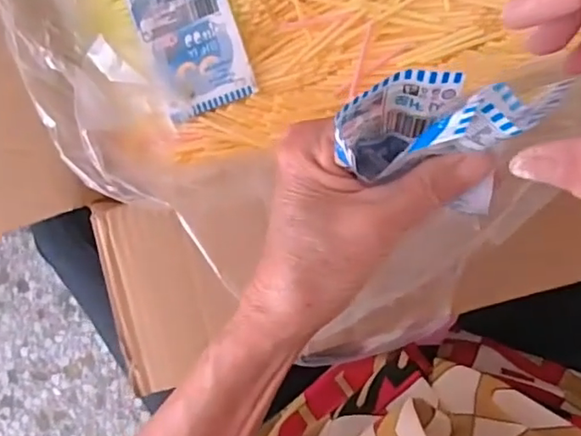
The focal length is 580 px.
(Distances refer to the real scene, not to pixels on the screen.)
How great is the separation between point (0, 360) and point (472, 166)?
1.164 meters

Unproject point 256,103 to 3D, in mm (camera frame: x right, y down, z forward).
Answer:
(-25, -82, 411)

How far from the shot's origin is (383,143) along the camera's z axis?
244 mm

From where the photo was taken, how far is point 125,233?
389 mm

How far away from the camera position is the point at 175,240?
0.383 metres

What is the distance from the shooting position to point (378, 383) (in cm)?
34.8

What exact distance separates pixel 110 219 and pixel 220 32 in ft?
0.503

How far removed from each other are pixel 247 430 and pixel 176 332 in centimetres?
11.1

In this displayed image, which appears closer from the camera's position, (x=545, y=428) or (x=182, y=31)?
(x=545, y=428)

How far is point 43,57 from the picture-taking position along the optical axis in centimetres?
36.2

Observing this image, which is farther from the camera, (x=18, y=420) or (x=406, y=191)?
(x=18, y=420)

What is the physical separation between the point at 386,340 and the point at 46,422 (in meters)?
0.998

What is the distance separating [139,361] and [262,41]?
24.4cm

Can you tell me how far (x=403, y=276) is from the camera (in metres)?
0.346

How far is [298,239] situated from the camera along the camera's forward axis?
246 mm

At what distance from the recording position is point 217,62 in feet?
1.330

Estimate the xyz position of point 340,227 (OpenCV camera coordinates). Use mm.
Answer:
(20, 4, 238)

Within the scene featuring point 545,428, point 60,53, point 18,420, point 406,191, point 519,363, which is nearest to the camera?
point 406,191

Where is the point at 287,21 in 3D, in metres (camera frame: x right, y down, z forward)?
(-0.003, -0.147, 0.427)

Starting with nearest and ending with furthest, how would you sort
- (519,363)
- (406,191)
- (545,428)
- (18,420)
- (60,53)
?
(406,191), (545,428), (60,53), (519,363), (18,420)

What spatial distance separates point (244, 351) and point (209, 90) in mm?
216

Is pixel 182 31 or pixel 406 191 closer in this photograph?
pixel 406 191

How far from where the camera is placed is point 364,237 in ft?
0.782
